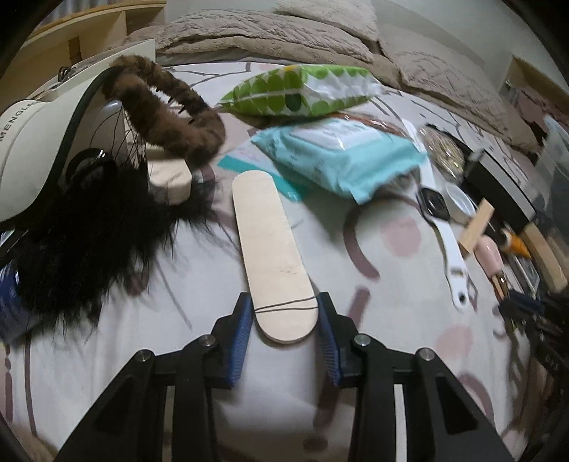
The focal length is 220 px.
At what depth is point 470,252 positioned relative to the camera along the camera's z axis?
155 mm

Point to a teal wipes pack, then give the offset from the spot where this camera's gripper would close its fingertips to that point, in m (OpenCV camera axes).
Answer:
[341,156], offset (0.043, -0.097, 0.014)

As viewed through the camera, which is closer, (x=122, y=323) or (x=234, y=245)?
(x=122, y=323)

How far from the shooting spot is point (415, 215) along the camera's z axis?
0.593 ft

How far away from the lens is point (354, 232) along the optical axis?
163mm

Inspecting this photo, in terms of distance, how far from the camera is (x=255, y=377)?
0.101 m

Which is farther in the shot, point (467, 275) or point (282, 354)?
point (467, 275)

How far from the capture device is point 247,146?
0.215 metres

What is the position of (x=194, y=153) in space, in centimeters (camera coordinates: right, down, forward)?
(-7.8, -8.0, 17.2)

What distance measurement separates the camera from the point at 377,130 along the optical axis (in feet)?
0.537

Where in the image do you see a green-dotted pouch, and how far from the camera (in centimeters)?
[302, 92], 15.5 centimeters

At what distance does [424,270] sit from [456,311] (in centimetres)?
4.8

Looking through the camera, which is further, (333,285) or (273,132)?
(273,132)

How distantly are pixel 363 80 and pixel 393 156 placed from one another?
0.412ft

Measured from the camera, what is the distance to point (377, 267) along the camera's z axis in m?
0.147

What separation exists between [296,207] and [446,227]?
0.150 meters

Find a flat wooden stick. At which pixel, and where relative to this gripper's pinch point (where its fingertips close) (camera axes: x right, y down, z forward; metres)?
(270, 256), offset (-0.007, -0.027, 0.003)

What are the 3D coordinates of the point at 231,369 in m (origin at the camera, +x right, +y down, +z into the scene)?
(-0.017, 0.043, 0.065)

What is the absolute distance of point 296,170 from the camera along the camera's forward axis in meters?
0.177

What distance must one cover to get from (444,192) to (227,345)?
0.832ft
